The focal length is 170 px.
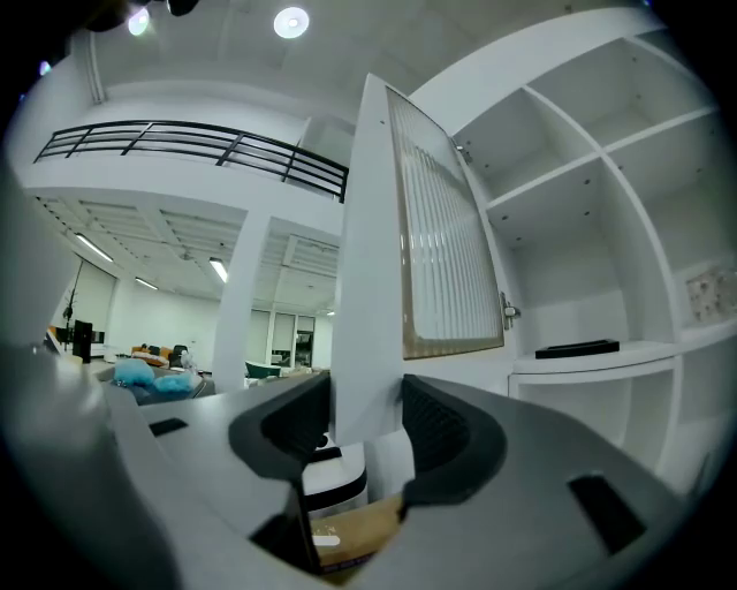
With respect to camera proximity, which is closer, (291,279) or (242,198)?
(242,198)

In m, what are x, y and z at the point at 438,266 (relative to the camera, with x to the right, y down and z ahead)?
(0.065, -0.023, 0.158)

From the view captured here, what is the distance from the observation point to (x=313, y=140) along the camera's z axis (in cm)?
269.7

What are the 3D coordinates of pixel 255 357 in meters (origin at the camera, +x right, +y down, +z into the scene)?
(-3.585, 2.102, 4.668)

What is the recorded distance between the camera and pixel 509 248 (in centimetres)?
39.1

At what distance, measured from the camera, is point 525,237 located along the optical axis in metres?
0.372

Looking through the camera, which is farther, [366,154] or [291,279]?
[291,279]

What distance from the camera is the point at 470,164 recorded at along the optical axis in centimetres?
42.3

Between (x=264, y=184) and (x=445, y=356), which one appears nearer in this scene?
(x=445, y=356)

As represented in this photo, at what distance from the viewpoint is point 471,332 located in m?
0.174

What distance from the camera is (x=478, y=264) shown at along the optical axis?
0.224m

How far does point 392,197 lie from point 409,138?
0.455 feet

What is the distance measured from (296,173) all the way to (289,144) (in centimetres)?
53.2

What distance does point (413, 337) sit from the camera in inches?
4.95

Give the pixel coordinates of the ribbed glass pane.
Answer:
(443, 242)

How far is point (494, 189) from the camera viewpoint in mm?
497

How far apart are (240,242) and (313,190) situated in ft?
4.037

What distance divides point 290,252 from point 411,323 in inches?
95.45
